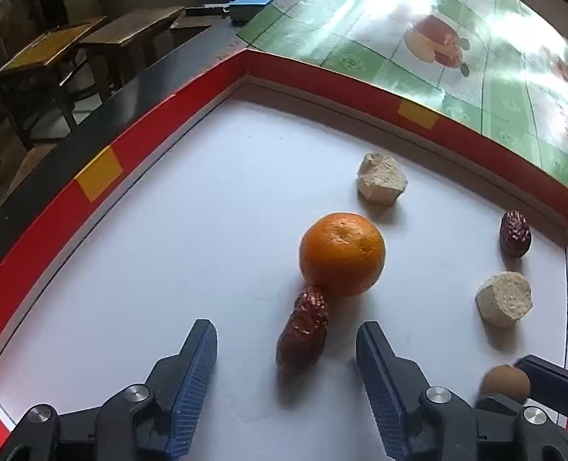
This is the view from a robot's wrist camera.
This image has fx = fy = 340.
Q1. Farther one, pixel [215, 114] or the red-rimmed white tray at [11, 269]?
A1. Pixel [215, 114].

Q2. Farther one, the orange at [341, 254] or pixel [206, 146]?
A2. Pixel [206, 146].

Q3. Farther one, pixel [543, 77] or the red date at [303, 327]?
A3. Pixel [543, 77].

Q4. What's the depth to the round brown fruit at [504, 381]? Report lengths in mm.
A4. 102 millimeters.

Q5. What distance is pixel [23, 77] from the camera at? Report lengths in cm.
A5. 92.6 centimeters.

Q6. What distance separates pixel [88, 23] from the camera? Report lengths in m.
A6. 1.076 meters.

